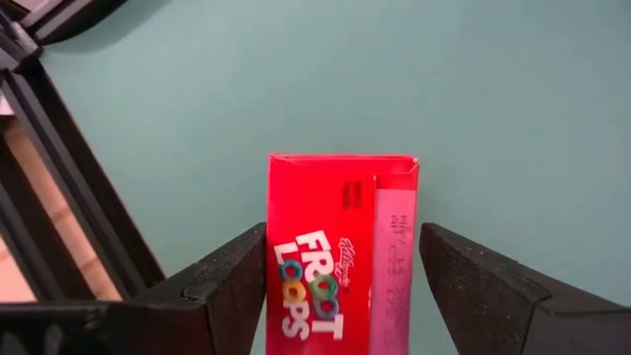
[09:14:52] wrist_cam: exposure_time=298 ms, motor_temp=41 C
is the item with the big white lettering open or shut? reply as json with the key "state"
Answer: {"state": "shut"}
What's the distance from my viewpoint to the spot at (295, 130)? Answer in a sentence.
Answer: The picture puts the spot at (295, 130) at a depth of 21.1 cm.
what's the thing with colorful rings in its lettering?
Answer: it's a small box of kellogg's froot loops.
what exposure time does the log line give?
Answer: the log gives an exposure time of 298 ms.
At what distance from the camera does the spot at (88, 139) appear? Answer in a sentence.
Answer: Relative to the camera, the spot at (88, 139) sits at a depth of 22.2 cm.
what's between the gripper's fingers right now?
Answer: a small red cereal box
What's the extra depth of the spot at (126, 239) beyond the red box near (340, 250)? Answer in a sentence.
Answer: The camera's distance to the spot at (126, 239) is greater than its distance to the red box near (340, 250) by 12.3 cm.
